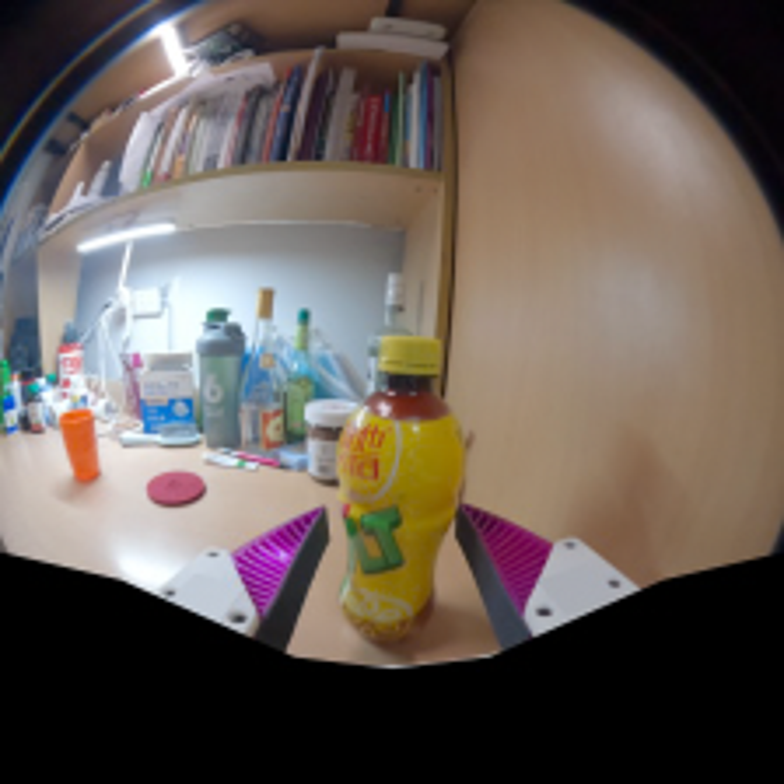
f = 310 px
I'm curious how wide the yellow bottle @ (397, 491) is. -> 0.056 m.
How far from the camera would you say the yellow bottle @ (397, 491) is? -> 0.129 m.
